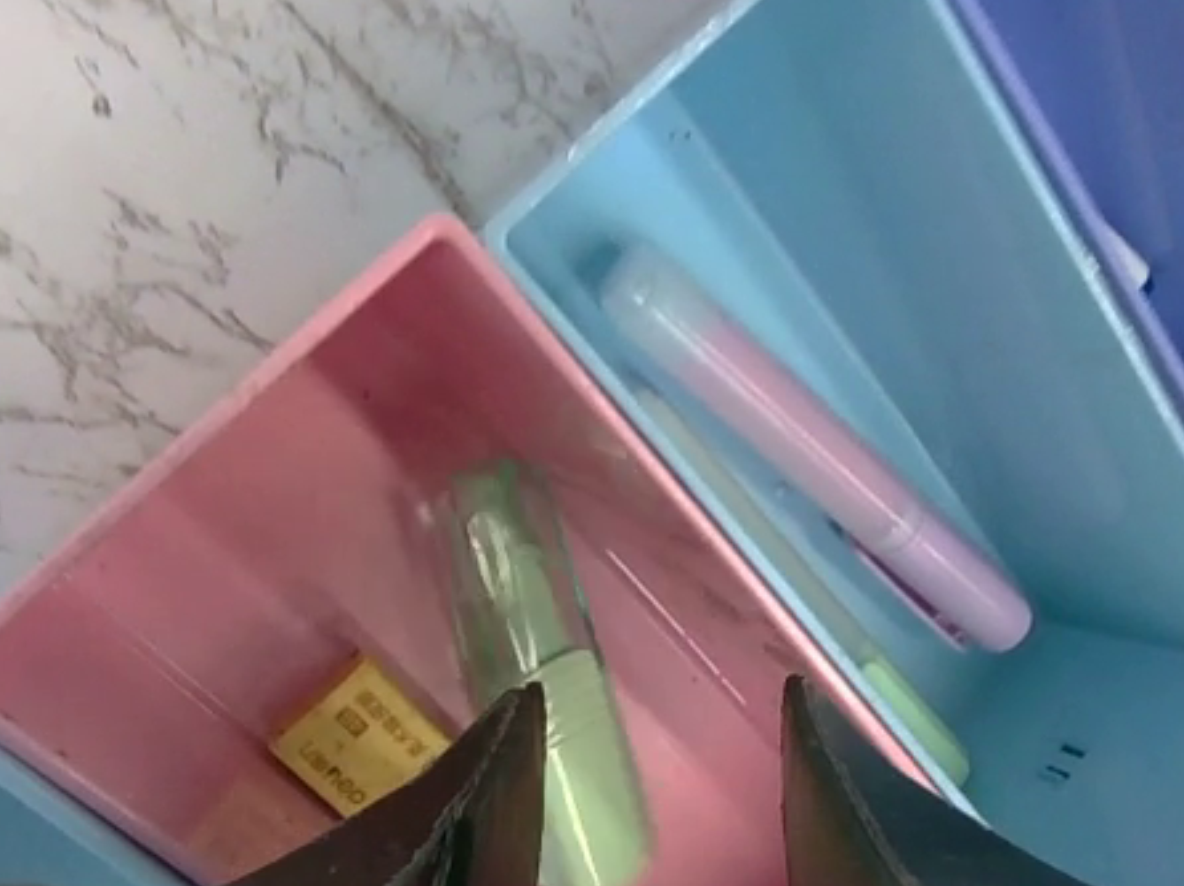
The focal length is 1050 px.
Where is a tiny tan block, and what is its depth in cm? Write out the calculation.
Pixel: (354, 728)
Opposite edges: (310, 790), (405, 698)
Apparent size = √((405 - 310)² + (790 - 698)²) = 132 px
Physical size ≈ 2.2 cm
Distance from the camera = focal length · physical size / apparent size = 1050 · 2.2 / 132 = 17.5 cm
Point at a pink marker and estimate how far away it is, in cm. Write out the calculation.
Pixel: (805, 446)
Opposite edges: (788, 482), (841, 425)
Apparent size = √((841 - 788)² + (482 - 425)²) = 78 px
Physical size ≈ 1.5 cm
Distance from the camera = focal length · physical size / apparent size = 1050 · 1.5 / 78 = 20.2 cm
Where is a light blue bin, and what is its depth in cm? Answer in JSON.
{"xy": [1057, 388], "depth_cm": 18.5}
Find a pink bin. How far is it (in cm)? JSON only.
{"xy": [155, 630], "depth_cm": 17.3}
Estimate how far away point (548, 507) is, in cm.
19.4
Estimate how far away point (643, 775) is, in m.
0.217
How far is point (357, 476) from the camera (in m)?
0.184
